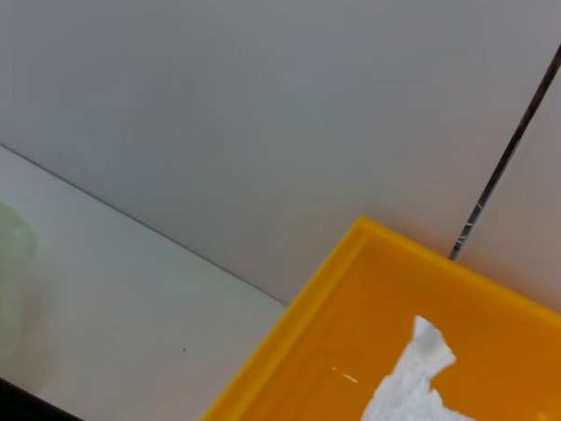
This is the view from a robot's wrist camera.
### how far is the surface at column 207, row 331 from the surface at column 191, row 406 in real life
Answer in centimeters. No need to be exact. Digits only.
5

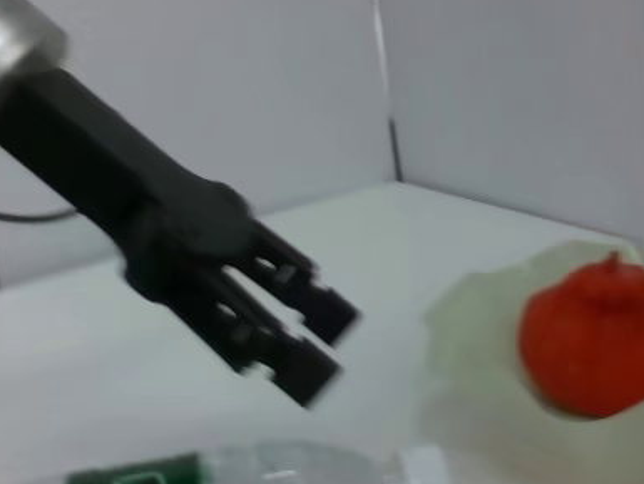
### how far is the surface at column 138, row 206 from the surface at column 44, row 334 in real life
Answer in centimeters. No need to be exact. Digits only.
38

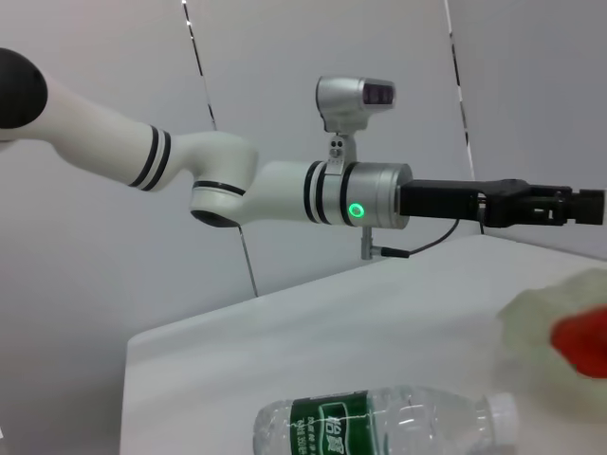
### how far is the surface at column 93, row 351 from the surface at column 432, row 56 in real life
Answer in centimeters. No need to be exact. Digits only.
67

